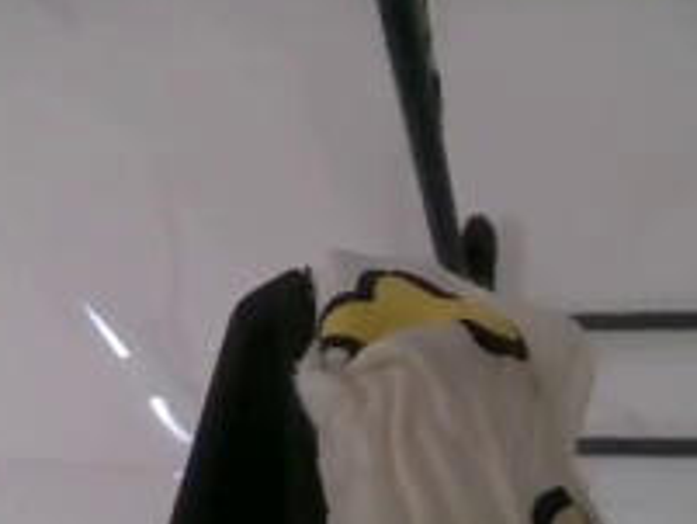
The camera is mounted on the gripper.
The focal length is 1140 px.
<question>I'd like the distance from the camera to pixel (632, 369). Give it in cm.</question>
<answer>Close to 124.1 centimeters.</answer>
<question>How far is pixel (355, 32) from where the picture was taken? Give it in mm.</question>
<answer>Maybe 1533 millimeters.</answer>
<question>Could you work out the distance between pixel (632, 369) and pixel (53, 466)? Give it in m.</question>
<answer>Close to 0.662 meters.</answer>
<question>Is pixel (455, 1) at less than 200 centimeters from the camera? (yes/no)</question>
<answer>yes</answer>
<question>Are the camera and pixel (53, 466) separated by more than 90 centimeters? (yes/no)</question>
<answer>yes</answer>
